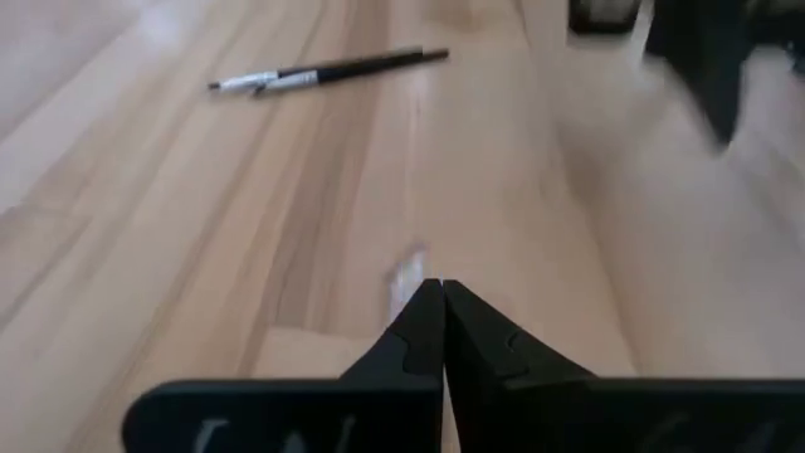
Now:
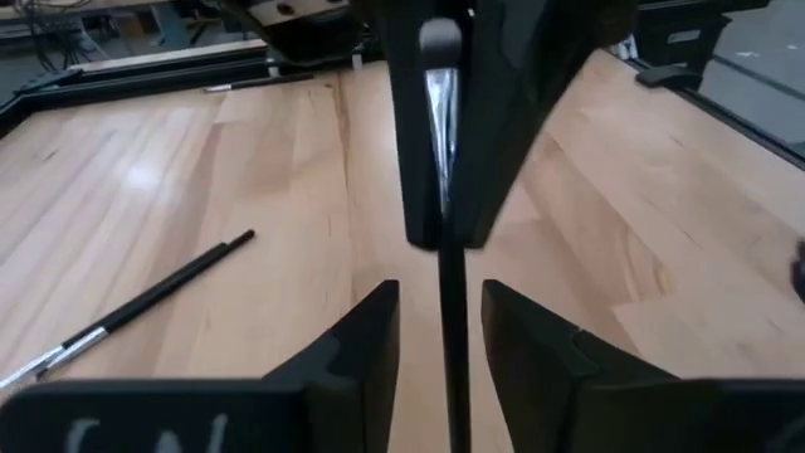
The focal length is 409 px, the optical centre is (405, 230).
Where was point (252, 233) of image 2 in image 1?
[446, 54]
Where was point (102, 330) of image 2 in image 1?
[313, 76]
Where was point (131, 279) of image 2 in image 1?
[327, 48]
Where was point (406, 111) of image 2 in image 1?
moved
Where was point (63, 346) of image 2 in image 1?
[278, 74]
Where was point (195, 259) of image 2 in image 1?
[397, 54]
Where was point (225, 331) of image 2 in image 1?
[438, 126]
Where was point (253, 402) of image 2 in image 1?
on the gripper
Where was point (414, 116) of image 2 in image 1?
moved
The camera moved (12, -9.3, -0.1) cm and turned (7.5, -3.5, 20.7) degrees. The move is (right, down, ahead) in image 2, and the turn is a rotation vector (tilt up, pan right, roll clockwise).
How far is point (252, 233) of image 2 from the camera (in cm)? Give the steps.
Same point in image 1: (446, 54)
Lens distortion: small
With the camera's turn undone = (446, 54) rotated by (-7.5, 3.5, -20.7) degrees = (415, 106)
Shift in x = 415 − 252 = 163 px
Pixels from centre = 415 − 405 = 10 px
Depth = (focal length × move right − pixels from centre × move ahead) ÷ shift = (409 × 12 − 10 × (-0.1)) ÷ 163 = (4908 − (-1)) ÷ 163 = 4909 ÷ 163 = 30.1 cm
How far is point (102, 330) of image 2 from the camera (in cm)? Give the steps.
Same point in image 1: (313, 76)
Lens distortion: small
With the camera's turn undone = (313, 76) rotated by (-7.5, 3.5, -20.7) degrees = (304, 171)
Shift in x = 304 − 102 = 202 px
Pixels from centre = 304 − 405 = -101 px
Depth = (focal length × move right − pixels from centre × move ahead) ÷ shift = (409 × 12 − (-101) × (-0.1)) ÷ 202 = (4908 − 10.1) ÷ 202 = 4897.9 ÷ 202 = 24.2 cm
